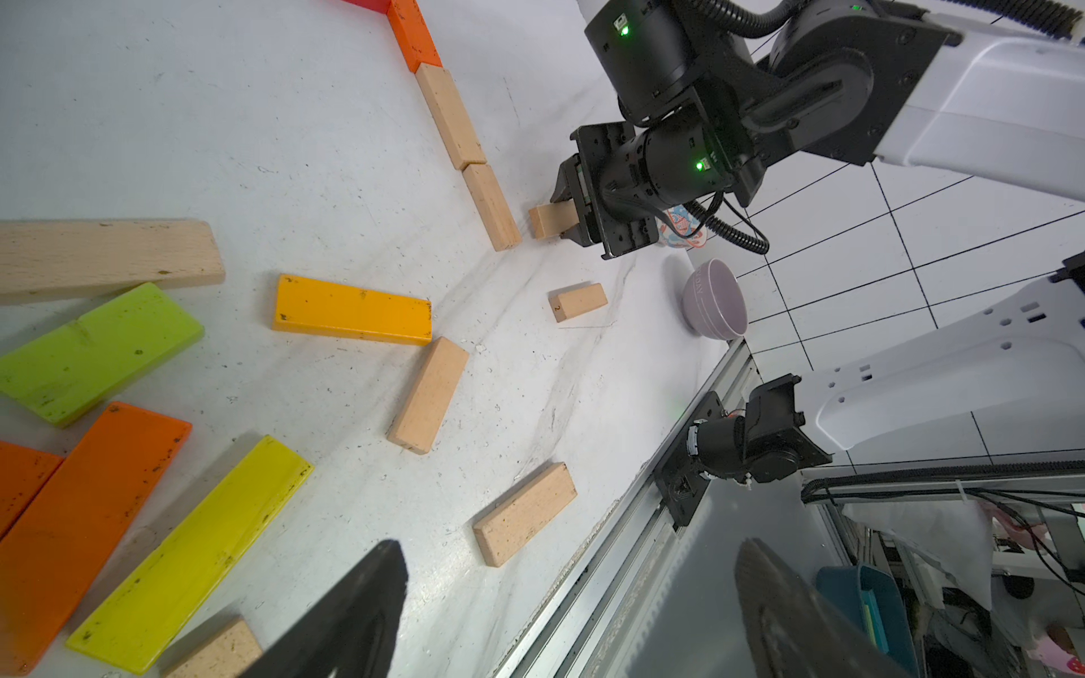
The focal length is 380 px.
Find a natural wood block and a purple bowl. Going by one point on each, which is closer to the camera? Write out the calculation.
Natural wood block: pixel (549, 221), depth ≈ 38.6 cm
Purple bowl: pixel (714, 300), depth ≈ 51.6 cm
Compare the depths: 38.6 < 51.6
Closer to the camera: natural wood block
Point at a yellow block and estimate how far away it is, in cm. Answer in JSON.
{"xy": [195, 553], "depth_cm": 16.8}
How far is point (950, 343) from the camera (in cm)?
29.1
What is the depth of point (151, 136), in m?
0.207
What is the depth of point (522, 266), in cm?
37.5
